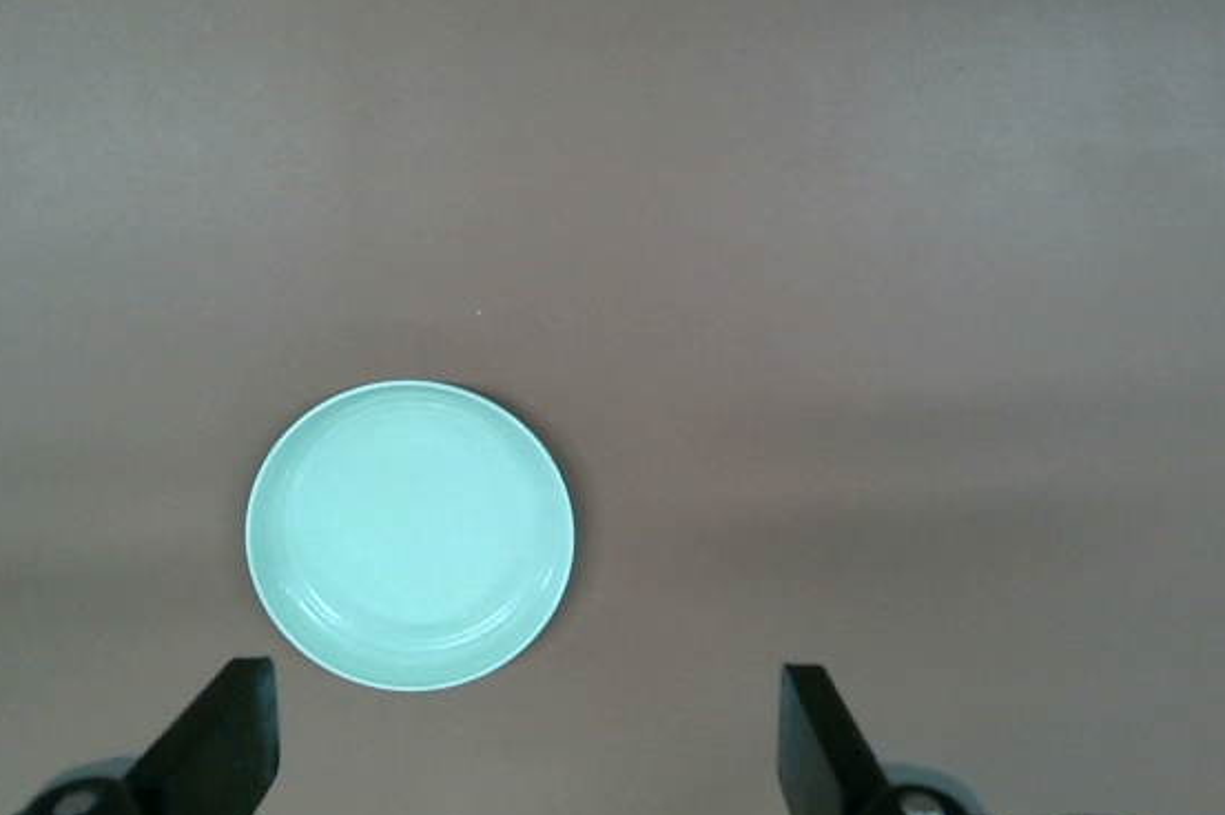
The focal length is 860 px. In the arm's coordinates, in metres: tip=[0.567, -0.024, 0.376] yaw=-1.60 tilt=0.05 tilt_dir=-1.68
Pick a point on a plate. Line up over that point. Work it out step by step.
Plate: at (406, 510)
Where the gripper would land: (540, 394)
Error right in the picture ≈ -0.086 m
Error up in the picture ≈ -0.072 m
Picture right, in the arm's axes = (cos(yaw), sin(yaw)) = (cos(-1.60), sin(-1.60)) = (-0.029, -1.000)
Picture up, in the arm's axes = (-sin(yaw), cos(yaw)) = (1.000, -0.029)
Move = error right * picture right + error up * picture up = -0.086 * (-0.029, -1.000) + (-0.072) * (1.000, -0.029) = (-0.070, 0.088) m
Target = tip + move = (0.567, -0.024) + (-0.070, 0.088) = (0.497, 0.064) m
Distance to move = sqrt((-0.070)^2 + 0.088^2) = 0.112 m
Lined up to begin with (within 0.02 m)? 0.112 >= 0.02, so no
